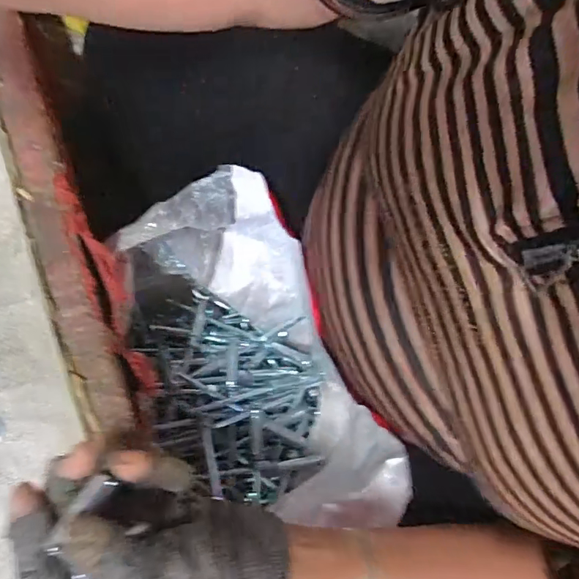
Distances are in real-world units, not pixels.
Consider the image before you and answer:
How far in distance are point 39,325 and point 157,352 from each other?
18.6 cm

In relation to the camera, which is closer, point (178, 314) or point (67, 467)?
point (67, 467)

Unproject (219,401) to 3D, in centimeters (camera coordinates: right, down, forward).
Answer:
(-6.8, 11.0, 45.3)

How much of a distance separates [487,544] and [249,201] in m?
0.308

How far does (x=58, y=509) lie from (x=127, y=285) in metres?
0.214

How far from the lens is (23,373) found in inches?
12.01

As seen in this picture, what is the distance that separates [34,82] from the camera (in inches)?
15.22

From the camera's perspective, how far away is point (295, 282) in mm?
515

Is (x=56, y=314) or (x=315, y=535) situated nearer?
(x=315, y=535)

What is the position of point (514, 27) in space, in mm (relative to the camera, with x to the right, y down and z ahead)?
(89, -104, 227)

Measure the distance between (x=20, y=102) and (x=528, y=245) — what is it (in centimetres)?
36.7

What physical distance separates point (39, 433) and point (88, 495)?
3.89 inches

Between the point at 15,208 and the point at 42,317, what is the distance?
0.086 metres

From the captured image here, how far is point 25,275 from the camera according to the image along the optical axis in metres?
0.328

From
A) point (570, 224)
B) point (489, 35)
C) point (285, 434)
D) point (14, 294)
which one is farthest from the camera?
point (285, 434)

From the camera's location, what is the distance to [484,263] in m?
0.248

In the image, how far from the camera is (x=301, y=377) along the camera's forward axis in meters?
0.488

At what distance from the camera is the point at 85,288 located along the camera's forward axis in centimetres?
33.9

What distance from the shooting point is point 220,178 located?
0.420 m

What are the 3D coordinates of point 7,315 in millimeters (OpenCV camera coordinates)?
(-199, 19, 319)

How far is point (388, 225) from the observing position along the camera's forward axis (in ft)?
0.985

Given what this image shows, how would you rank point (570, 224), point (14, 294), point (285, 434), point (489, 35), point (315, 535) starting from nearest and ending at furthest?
point (570, 224)
point (489, 35)
point (315, 535)
point (14, 294)
point (285, 434)
